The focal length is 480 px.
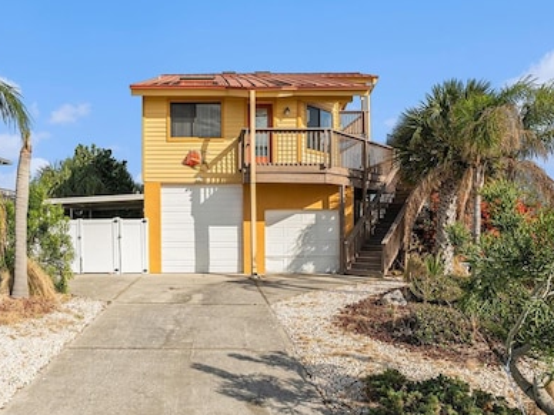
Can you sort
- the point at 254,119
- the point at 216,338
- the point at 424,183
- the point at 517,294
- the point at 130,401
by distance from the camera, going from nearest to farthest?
the point at 517,294, the point at 130,401, the point at 216,338, the point at 424,183, the point at 254,119

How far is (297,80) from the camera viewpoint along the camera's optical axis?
17226mm

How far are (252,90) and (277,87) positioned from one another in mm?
966

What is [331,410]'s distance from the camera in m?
4.88

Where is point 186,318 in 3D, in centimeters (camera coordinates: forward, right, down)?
(868, -165, 202)

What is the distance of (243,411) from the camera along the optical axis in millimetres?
4789

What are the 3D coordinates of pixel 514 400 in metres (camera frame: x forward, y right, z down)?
(5.14, 2.47, 2.01)

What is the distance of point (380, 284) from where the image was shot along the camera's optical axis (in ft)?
41.4

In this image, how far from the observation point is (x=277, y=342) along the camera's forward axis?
7.26 metres

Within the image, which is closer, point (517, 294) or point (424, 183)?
point (517, 294)

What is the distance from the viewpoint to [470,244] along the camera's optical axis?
13.1ft

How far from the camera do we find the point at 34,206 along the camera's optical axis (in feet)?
33.1

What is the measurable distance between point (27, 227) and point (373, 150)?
1082 cm

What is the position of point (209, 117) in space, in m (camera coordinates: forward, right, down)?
(15.38, -2.19, -2.88)

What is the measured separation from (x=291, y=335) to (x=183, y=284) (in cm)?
572

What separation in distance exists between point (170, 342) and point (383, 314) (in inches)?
151

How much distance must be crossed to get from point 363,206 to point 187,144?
5.96 m

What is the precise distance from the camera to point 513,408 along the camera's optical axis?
15.6ft

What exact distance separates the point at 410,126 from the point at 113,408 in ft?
33.8

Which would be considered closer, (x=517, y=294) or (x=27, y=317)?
(x=517, y=294)

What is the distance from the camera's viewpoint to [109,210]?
19.0 meters

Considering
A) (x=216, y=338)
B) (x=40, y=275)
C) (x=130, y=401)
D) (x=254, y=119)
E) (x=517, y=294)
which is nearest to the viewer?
(x=517, y=294)

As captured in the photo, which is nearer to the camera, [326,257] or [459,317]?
[459,317]
